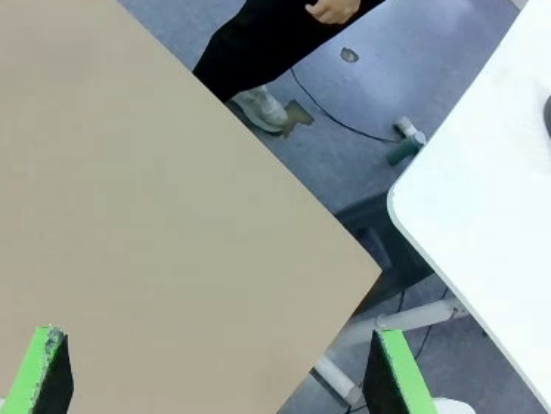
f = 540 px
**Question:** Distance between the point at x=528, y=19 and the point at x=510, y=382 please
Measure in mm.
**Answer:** 1386 millimetres

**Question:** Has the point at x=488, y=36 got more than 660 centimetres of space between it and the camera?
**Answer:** nope

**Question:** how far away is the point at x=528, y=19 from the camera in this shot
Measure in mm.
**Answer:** 1257 millimetres

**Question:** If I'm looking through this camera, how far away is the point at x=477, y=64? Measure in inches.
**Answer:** 98.2 inches

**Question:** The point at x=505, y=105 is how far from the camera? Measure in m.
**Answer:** 1.064 metres

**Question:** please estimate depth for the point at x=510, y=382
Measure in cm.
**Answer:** 193.6 centimetres

